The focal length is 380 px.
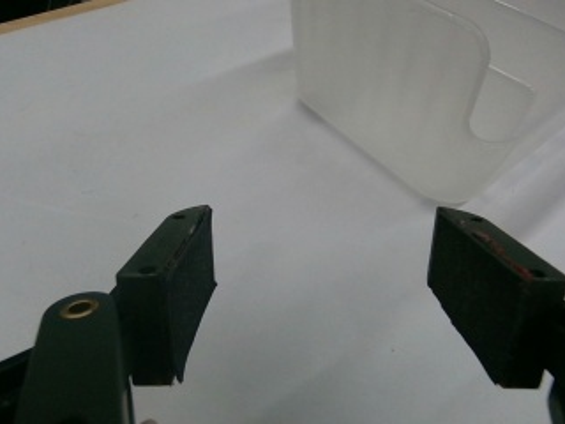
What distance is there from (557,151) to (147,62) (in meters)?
0.278

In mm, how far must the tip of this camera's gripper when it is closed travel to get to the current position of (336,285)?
65

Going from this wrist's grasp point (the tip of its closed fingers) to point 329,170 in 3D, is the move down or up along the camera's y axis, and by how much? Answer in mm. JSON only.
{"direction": "up", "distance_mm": 31}

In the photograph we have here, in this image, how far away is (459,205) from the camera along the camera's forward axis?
199 millimetres

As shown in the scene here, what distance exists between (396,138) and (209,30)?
0.651 feet

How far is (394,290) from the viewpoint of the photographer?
0.170m

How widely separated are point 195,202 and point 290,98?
0.103 metres

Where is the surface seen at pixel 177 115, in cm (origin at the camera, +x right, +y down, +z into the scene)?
(-6.7, -6.1, 24.4)

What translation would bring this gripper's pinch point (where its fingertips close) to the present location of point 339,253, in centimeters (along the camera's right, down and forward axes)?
(1.7, 1.2, 6.9)

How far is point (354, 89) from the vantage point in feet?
0.646

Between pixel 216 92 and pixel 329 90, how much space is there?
84mm

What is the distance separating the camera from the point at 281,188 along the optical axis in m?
0.207

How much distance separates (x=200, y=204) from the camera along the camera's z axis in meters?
0.200

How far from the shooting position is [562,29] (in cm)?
21.3

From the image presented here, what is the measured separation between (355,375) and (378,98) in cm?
12.6

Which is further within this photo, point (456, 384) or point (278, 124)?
point (278, 124)

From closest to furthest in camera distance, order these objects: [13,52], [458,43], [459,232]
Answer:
[459,232], [458,43], [13,52]

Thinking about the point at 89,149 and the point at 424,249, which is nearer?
the point at 424,249

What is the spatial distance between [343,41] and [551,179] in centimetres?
13.9

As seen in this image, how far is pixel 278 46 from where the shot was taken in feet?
0.967

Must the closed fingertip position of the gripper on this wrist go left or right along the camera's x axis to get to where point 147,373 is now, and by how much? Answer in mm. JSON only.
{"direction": "left", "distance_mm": 36}

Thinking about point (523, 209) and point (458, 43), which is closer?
point (458, 43)

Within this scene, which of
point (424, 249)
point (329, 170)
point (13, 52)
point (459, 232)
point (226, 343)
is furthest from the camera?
point (13, 52)

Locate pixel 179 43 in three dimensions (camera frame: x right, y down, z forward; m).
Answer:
(-0.080, -0.131, 0.298)

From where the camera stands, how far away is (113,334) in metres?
0.060

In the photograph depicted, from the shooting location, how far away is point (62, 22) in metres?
0.317

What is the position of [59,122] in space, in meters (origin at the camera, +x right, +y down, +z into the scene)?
(-0.139, -0.056, 0.239)
